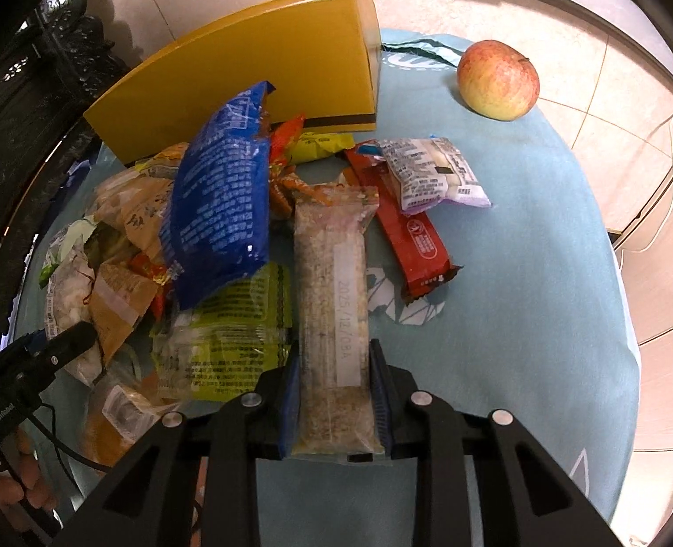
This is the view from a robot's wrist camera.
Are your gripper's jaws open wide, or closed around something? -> Closed around something.
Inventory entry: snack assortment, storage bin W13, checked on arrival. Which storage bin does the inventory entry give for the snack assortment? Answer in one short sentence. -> The snack assortment is listed in storage bin W13.
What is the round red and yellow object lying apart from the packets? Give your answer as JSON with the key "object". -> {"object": "apple"}
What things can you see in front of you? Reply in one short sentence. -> I can see a pile of packaged snacks, a yellow box and an apple on a blue-covered surface, with a clear-wrapped bar between my jaws.
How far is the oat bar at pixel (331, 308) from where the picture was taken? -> 115 millimeters.
